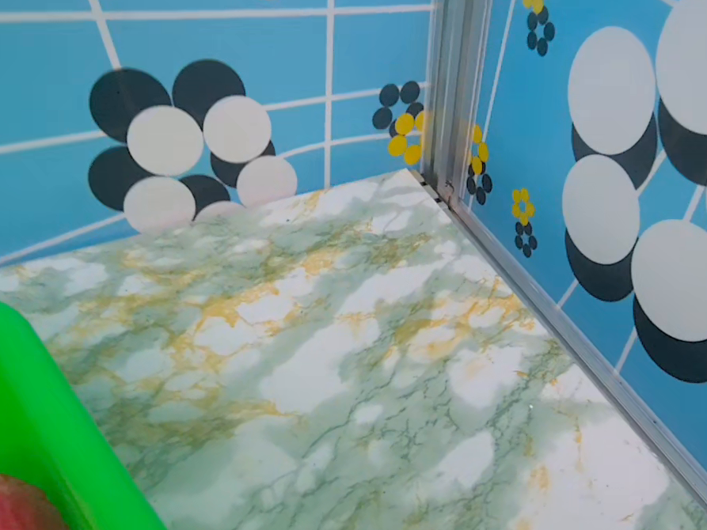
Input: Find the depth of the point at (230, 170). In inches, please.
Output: Maybe 20 inches.
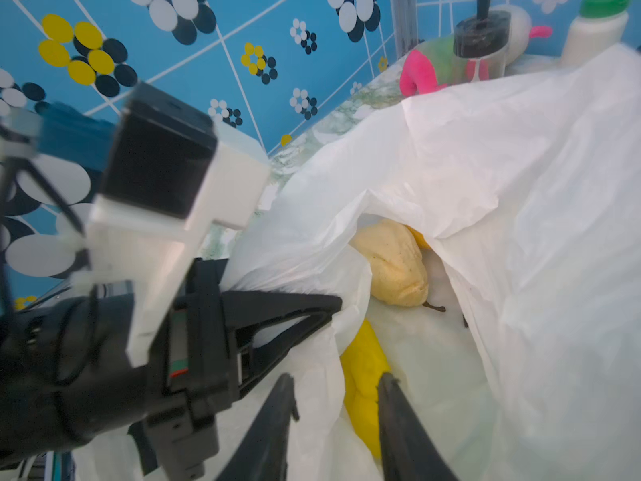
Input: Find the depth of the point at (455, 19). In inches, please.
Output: Maybe 21 inches.
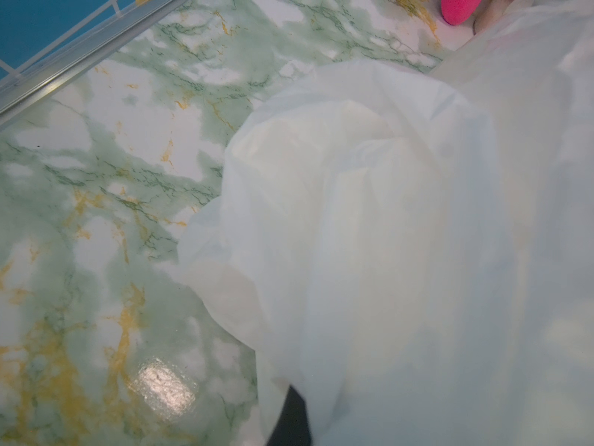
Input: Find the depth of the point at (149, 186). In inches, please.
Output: Maybe 7 inches.
